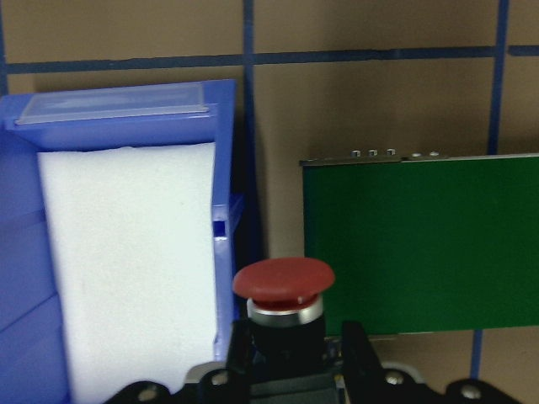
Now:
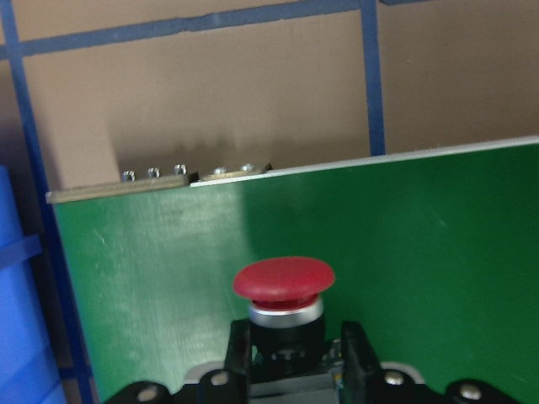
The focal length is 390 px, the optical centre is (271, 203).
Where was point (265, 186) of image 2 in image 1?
[448, 166]
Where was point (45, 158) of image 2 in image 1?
[258, 137]
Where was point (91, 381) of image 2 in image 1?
hidden
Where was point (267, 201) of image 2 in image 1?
[447, 176]
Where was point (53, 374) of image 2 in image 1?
hidden
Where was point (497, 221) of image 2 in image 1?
out of view
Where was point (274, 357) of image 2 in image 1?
on the gripper
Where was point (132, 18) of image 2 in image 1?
[338, 46]
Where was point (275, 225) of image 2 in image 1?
[450, 192]
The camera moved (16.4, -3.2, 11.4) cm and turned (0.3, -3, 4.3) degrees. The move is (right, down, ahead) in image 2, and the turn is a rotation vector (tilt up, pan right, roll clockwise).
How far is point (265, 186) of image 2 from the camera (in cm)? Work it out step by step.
Same point in image 1: (448, 166)
Lens distortion: small
With the camera's turn undone = (448, 166) rotated by (-0.3, 3, -4.3) degrees = (470, 153)
Parallax in x = 470 - 265 = 205 px
Pixels from centre = 470 - 271 = 199 px
Depth = (focal length * move right - pixels from centre * move ahead) / parallax = (390 * 16.4 - 199 * 11.4) / 205 = (6396 - 2268.6) / 205 = 4127.4 / 205 = 20.1 cm
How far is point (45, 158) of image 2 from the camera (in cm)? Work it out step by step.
Same point in image 1: (258, 137)
Lens distortion: small
With the camera's turn undone = (258, 137) rotated by (-0.3, 3, -4.3) degrees = (274, 140)
Parallax in x = 274 - 45 = 229 px
Pixels from centre = 274 - 271 = 3 px
Depth = (focal length * move right - pixels from centre * move ahead) / parallax = (390 * 16.4 - 3 * 11.4) / 229 = (6396 - 34.2) / 229 = 6361.8 / 229 = 27.8 cm
